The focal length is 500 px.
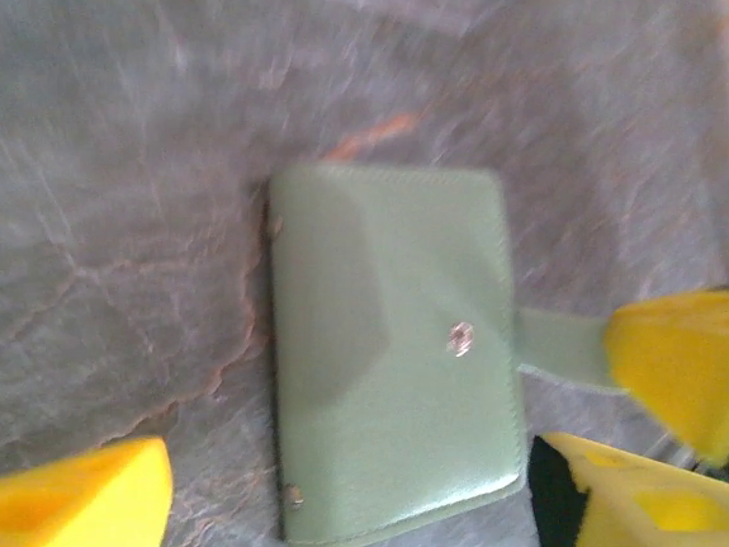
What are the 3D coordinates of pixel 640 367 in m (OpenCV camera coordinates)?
(0.075, 0.025, 0.137)

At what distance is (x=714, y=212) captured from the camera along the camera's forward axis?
1.552 feet

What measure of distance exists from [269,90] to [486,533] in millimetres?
184

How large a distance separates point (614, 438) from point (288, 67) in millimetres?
266

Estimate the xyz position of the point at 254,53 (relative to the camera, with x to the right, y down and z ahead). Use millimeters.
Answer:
(-32, -64, 144)

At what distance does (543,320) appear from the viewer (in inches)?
6.54

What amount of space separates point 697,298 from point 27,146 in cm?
18.1

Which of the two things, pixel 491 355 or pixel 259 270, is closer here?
pixel 259 270

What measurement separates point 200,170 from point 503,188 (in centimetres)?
14.7

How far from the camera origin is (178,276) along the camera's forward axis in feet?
0.405

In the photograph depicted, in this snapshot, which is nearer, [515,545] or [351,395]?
[351,395]

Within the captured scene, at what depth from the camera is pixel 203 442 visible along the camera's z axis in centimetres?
12.5

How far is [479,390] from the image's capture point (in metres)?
0.157

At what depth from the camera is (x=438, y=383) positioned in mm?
149

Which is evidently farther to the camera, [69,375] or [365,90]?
[365,90]

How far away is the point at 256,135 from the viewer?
14.2 centimetres

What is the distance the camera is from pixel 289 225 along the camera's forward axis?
0.438 ft

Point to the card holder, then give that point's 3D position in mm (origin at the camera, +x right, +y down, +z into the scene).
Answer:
[387,353], at (6, 22, 140)
